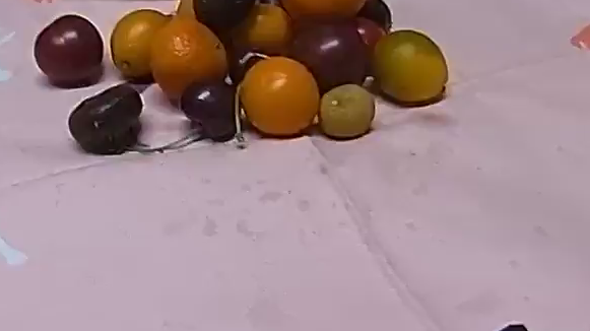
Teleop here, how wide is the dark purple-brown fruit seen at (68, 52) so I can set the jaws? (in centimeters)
3.9
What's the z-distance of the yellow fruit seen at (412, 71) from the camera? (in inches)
12.1
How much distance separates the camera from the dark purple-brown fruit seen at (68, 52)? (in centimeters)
33.0
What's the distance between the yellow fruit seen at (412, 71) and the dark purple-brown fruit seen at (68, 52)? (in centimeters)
18.3
